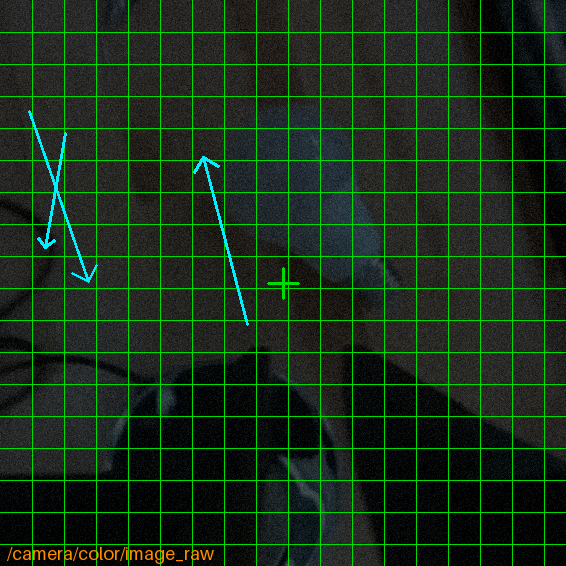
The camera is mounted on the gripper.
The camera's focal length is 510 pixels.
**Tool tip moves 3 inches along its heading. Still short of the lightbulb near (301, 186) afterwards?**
yes

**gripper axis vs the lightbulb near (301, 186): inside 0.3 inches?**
no

